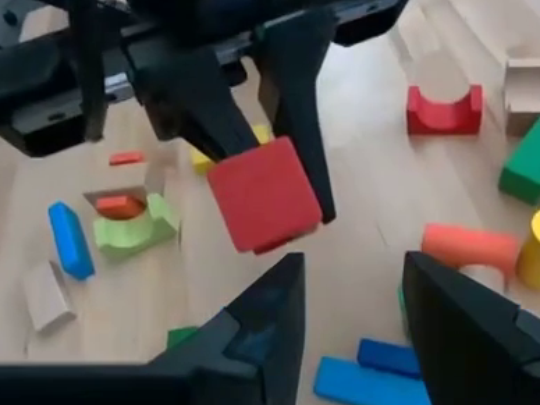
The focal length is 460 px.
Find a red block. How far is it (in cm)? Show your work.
Position in the image: (267, 196)
Edge pixels: (246, 152), (284, 243)
Apparent size = √((284 - 246)² + (243 - 152)²) = 99 px
Real size ≈ 3.2 cm
Distance from the camera = focal length × real size / apparent size = 460 × 3.2 / 99 = 14.9 cm
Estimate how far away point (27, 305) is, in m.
0.392
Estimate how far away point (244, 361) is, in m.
0.060
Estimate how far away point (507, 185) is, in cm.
34.2
